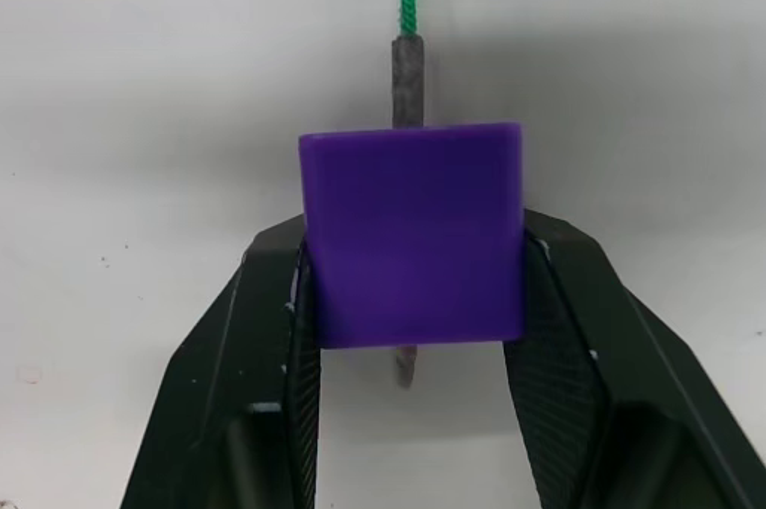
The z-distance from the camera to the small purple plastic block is 7.6 centimeters.
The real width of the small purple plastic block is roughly 2.9 centimeters.
